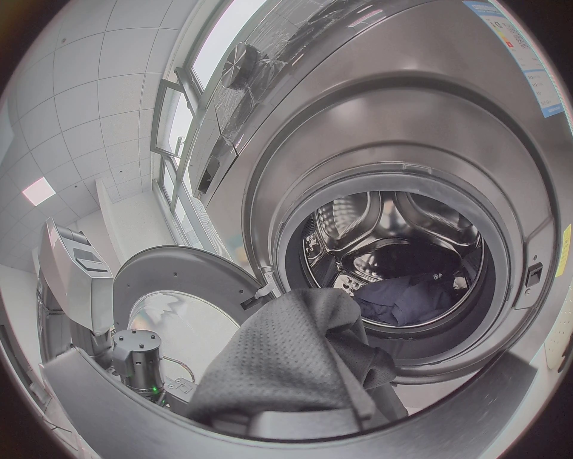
Q1. how far away is point (152,213) from the camera in this shot
Round it.
A1. 293 cm

Q2. How far into the scene is point (171,196), counting from the camera? Round it.
A2. 294 cm

Q3. Who is nearer to the camera, point (375,106) or point (260,302)?
A3. point (375,106)

Q4. What is the Euclidean distance between point (339,150) and point (375,106)? Round it.
A4. 5 cm

